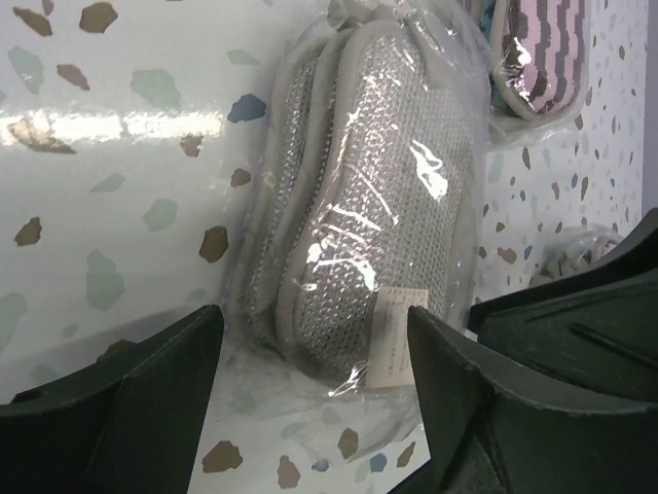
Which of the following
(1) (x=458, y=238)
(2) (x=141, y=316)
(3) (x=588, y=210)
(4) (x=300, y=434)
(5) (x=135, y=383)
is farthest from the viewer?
(3) (x=588, y=210)

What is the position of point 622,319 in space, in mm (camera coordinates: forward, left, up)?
(156, -113, -27)

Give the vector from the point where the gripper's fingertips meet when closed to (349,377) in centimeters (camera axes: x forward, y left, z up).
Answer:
(0.3, -1.3, -2.3)

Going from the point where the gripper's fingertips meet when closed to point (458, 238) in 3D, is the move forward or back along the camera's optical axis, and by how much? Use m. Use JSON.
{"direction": "forward", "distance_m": 0.038}

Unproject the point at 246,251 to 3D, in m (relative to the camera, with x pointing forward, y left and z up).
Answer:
(0.172, 0.038, -0.001)

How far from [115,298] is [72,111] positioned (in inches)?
2.65

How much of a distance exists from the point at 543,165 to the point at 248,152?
0.279 metres

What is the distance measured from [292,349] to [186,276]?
0.187 ft

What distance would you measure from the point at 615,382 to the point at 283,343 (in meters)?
0.132

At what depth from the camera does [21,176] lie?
12.9 cm

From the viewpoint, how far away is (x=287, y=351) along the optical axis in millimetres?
142

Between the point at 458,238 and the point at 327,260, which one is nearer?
the point at 327,260

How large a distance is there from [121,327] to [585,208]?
433mm

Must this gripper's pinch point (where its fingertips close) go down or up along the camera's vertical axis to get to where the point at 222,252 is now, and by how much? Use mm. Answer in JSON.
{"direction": "up", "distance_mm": 23}

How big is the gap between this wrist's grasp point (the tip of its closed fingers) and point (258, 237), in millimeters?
40

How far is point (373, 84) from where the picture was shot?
14.5 cm

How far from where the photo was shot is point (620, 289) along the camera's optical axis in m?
0.155

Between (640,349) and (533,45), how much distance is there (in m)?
0.157

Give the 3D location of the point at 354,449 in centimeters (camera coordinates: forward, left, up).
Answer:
(23.1, -1.1, -11.5)

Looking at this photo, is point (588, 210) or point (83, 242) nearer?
point (83, 242)

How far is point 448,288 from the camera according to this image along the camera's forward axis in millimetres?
184

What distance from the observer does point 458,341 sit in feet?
0.350

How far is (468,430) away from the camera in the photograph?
86mm

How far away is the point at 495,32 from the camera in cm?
19.8

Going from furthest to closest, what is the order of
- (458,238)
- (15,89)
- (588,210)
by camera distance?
(588,210)
(458,238)
(15,89)

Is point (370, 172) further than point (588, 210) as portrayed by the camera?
No

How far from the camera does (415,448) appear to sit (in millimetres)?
266
